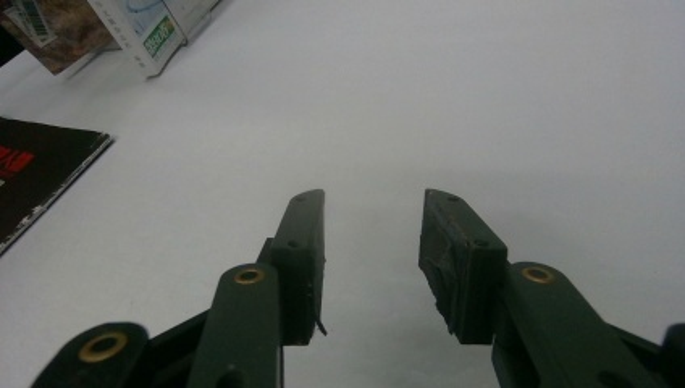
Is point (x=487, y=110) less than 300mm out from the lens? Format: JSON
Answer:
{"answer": true}
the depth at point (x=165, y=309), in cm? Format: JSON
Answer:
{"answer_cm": 15.8}
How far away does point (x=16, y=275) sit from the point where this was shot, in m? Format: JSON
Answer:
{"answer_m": 0.198}
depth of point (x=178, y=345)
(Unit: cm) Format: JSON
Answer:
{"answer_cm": 6.3}
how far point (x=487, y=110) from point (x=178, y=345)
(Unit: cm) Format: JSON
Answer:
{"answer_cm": 17.2}
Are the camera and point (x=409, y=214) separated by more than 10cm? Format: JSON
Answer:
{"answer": true}
